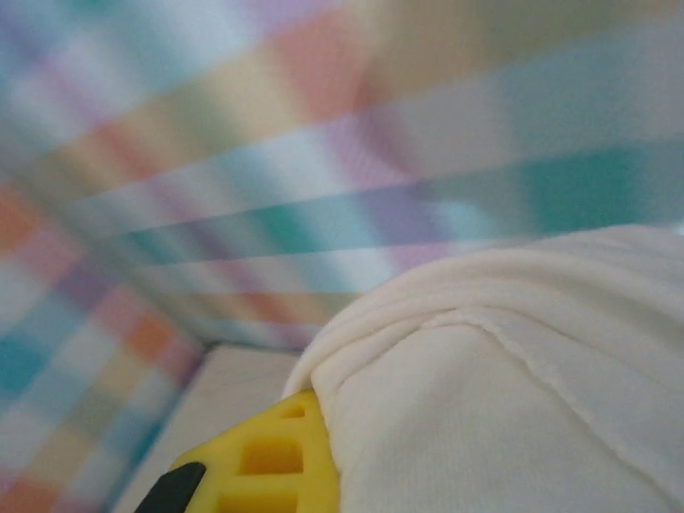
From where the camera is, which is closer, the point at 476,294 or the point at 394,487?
the point at 394,487

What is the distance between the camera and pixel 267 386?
804mm

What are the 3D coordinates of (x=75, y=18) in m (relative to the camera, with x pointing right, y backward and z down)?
(-0.266, -0.423, -0.243)

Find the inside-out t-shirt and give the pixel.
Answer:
[513, 407]

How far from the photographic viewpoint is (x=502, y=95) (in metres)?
0.319

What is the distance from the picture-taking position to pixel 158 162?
555mm

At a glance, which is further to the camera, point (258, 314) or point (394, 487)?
point (258, 314)

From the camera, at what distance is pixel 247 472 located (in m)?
0.067

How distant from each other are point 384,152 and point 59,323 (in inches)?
27.90

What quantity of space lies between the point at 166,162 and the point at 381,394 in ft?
1.806

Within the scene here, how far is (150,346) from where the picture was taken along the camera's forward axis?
0.914 m

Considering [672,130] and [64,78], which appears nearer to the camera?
[672,130]

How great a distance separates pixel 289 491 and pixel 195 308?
35.27 inches

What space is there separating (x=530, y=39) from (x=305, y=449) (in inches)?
12.29

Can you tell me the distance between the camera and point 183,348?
98.0 cm

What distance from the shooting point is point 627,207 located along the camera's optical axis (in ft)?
1.143

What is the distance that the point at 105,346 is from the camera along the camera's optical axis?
83.8cm

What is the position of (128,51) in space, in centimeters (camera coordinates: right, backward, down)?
(-21.5, -42.9, -21.3)
